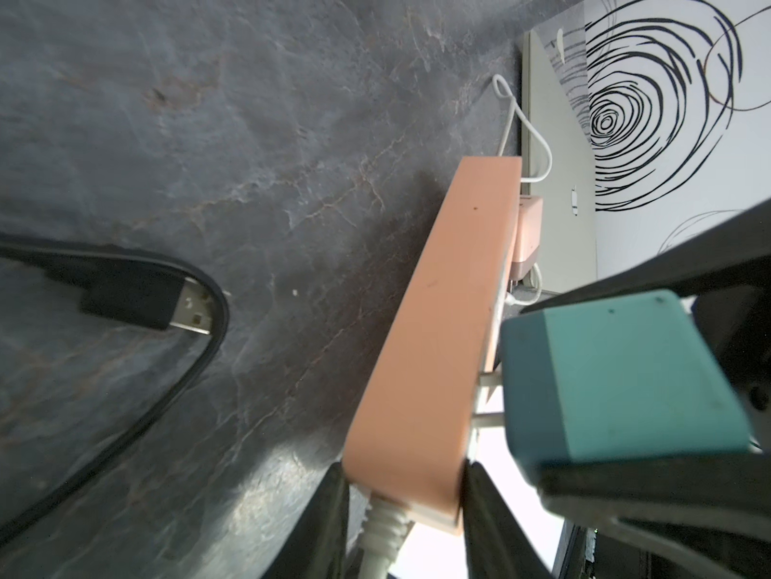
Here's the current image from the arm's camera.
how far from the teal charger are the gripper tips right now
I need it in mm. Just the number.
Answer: 61
